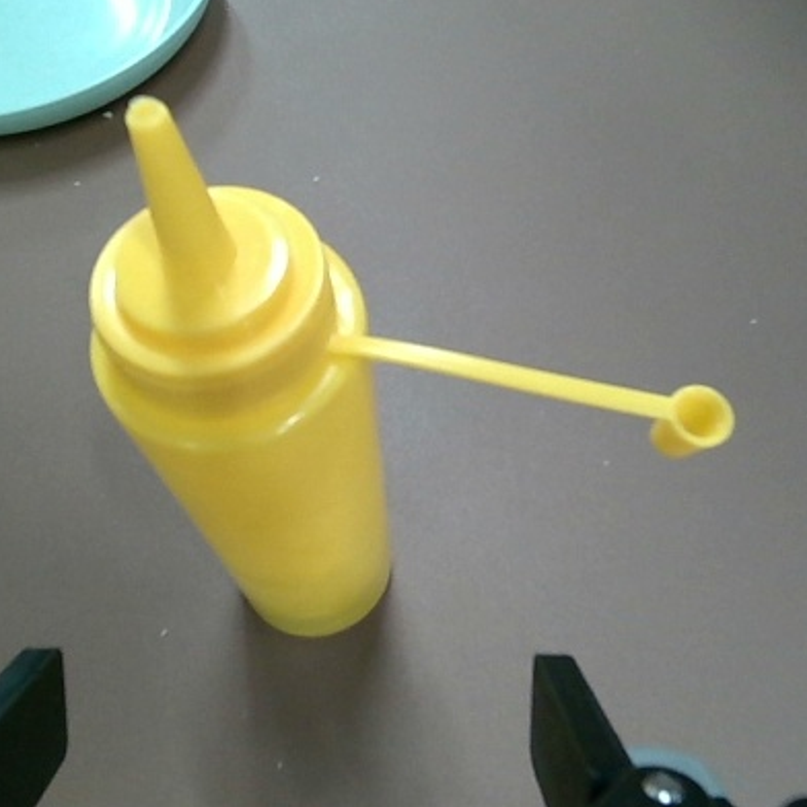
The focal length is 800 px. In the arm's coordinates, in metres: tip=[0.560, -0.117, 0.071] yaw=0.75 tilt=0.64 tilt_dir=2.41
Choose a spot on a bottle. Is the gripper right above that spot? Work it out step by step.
Bottle: at (223, 301)
Spot straight below the gripper: (339, 717)
Offset right in the image ≈ -0.003 m
Offset up in the image ≈ 0.039 m
Image right, in the arm's axes = (cos(yaw), sin(yaw)) = (cos(0.75), sin(0.75)) = (0.732, 0.682)
Image up, in the arm's axes = (-sin(yaw), cos(yaw)) = (-0.682, 0.732)
Move = offset right × image right + offset up × image up = -0.003 × (0.732, 0.682) + 0.039 × (-0.682, 0.732) = (-0.029, 0.027) m
New position = tip + move = (0.560, -0.117) + (-0.029, 0.027) = (0.531, -0.090) m
Length of the move = √((-0.029)² + 0.027²) = 0.040 m
Lined up (within 0.02 m)? 0.040 ≥ 0.02, so no
